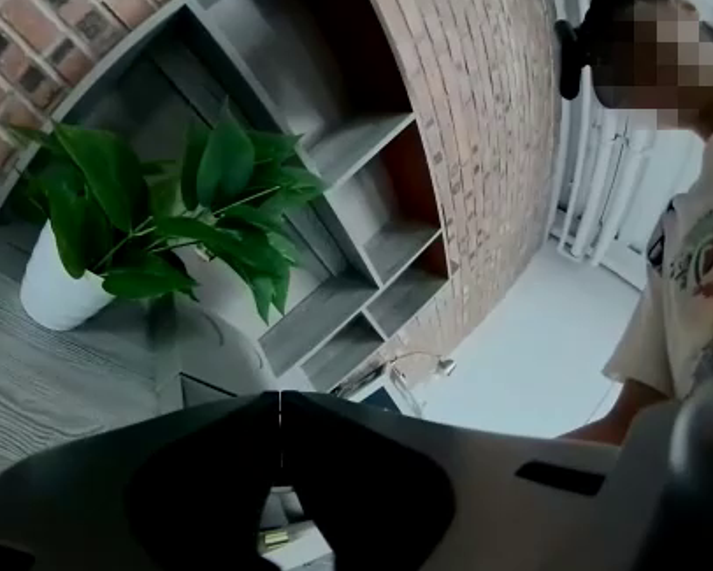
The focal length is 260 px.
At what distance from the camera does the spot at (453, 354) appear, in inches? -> ~81.7 in.
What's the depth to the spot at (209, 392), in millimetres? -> ~296 mm.
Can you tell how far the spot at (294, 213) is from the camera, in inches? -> ~20.0 in.
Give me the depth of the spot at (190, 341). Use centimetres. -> ~30.9 cm.
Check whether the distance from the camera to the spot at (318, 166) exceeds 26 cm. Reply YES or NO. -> YES.
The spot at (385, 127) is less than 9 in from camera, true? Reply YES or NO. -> NO.
